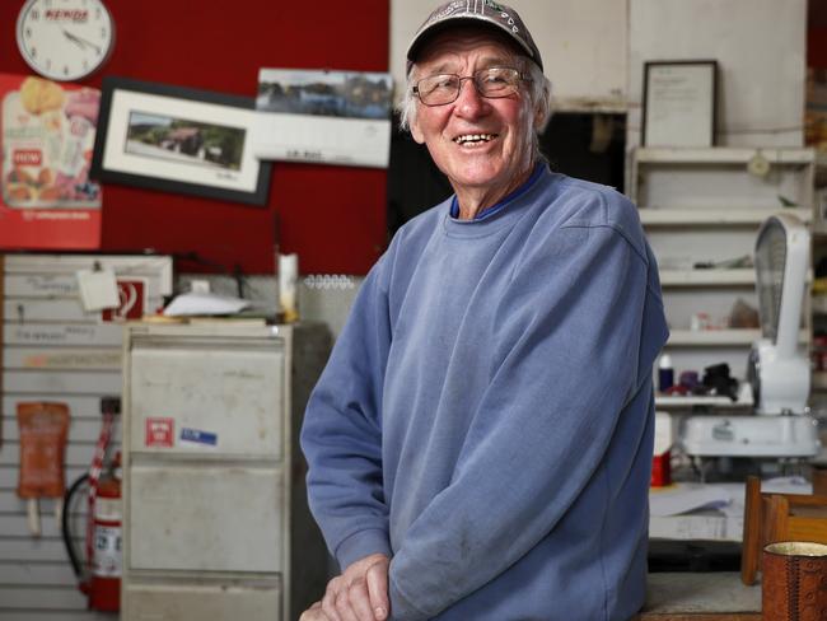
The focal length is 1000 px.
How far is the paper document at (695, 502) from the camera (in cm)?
258.8
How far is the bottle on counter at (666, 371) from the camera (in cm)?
345.2
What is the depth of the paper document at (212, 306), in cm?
368.9
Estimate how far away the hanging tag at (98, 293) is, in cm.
419.9
